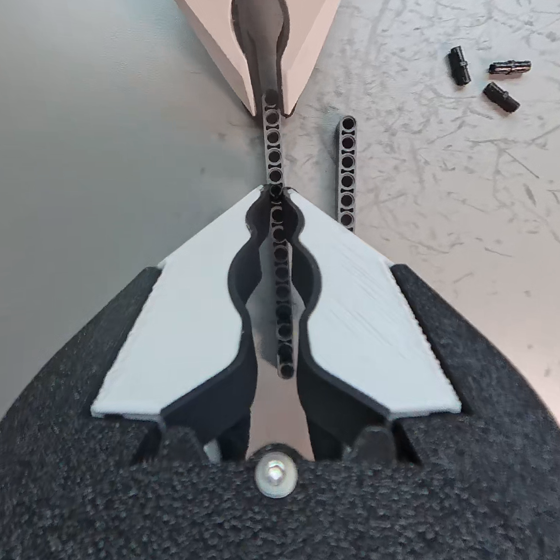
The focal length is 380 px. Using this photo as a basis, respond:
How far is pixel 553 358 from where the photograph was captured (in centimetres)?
17.1

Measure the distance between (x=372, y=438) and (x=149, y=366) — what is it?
0.041 m

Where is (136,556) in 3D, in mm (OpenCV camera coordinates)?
(-17, 32, 49)

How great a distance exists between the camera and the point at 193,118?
15.4cm

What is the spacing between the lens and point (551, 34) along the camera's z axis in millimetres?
154

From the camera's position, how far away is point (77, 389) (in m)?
0.070

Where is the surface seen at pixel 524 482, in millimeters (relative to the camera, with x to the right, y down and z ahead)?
(35, 29, 59)

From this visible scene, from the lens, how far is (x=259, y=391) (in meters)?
0.169

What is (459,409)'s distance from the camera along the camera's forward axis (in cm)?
6.8

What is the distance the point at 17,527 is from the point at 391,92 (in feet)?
0.572

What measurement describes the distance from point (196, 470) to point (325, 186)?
12.8cm

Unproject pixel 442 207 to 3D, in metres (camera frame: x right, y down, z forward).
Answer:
(0.071, -0.033, 0.162)

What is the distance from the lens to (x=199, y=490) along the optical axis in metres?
0.054

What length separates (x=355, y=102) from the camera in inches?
6.12

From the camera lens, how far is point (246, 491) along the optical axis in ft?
0.177

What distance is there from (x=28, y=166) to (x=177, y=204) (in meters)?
0.065
